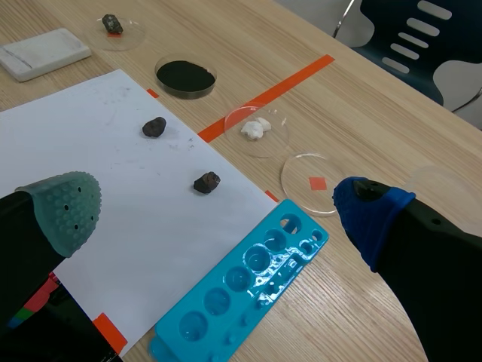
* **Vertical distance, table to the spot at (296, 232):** 2.7 in
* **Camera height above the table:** 11.5 in
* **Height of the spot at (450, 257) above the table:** 9.3 in
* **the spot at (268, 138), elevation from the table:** 0.0 in
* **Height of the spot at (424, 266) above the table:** 9.0 in
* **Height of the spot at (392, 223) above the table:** 8.8 in
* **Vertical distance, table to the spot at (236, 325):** 2.6 in
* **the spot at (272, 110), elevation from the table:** 0.0 in
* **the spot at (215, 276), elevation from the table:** 2.9 in
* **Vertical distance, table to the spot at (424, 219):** 9.2 in
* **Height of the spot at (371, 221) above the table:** 8.5 in
